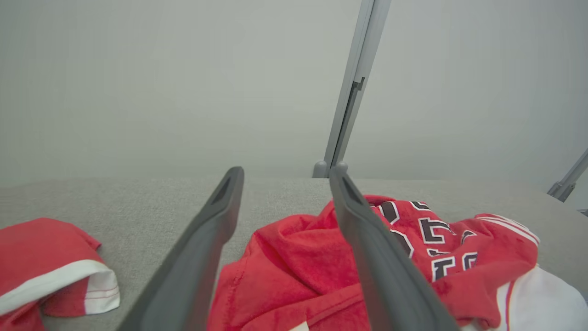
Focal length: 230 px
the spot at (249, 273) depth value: 18.2 centimeters
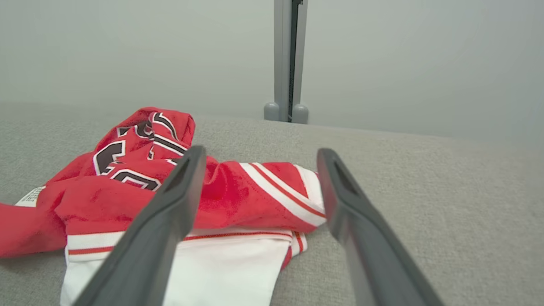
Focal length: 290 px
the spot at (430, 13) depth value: 50.4 centimeters
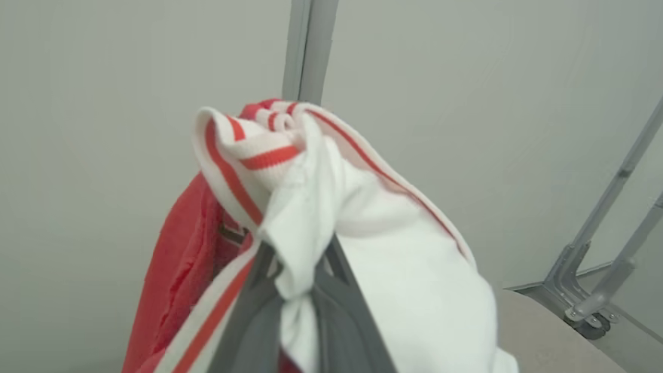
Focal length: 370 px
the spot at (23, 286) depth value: 53.1 centimeters
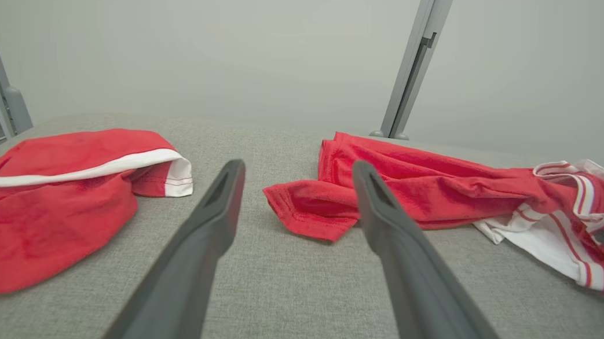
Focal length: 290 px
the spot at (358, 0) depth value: 57.6 centimeters
